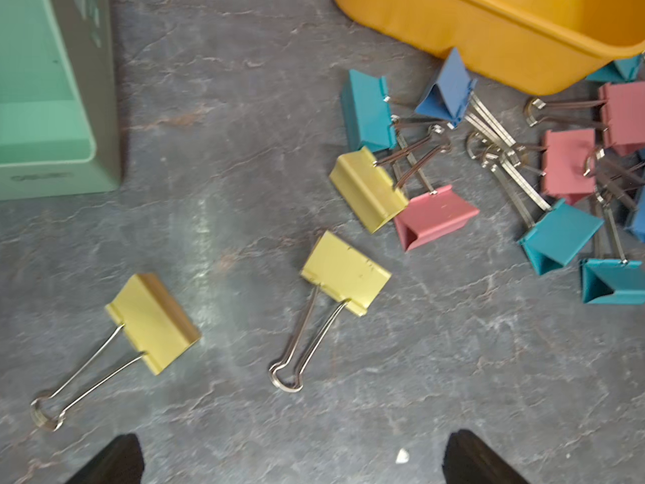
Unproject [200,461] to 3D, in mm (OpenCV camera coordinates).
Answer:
(-75, 126, 195)

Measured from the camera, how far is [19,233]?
194 millimetres

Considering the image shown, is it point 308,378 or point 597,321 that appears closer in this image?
point 308,378

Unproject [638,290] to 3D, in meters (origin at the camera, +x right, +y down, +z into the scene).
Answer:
(0.235, 0.035, 0.272)

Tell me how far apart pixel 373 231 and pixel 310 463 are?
0.487ft

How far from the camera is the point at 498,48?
0.27 metres

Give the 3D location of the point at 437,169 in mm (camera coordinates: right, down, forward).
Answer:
(89, -53, 277)

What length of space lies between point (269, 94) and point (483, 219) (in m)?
0.19

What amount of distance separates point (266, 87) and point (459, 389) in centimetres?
24.9

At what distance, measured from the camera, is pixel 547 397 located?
25.9 centimetres

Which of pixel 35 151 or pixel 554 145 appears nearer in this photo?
pixel 35 151

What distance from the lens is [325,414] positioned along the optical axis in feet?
0.72

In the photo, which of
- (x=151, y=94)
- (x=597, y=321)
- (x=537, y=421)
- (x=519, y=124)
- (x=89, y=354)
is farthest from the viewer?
(x=519, y=124)

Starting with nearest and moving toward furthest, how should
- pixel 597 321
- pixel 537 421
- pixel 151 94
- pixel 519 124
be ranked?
1. pixel 151 94
2. pixel 537 421
3. pixel 597 321
4. pixel 519 124

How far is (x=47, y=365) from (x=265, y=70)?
237mm

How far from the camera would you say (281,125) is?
0.825 ft

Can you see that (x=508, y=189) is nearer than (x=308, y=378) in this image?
No

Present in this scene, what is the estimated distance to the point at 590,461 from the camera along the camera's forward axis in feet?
0.84

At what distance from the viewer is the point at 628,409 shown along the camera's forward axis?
0.27 metres

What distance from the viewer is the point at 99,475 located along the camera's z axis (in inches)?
2.77

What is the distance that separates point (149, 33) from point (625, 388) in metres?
0.44

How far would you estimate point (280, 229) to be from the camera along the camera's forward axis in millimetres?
236

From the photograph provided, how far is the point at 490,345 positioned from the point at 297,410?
0.15 m
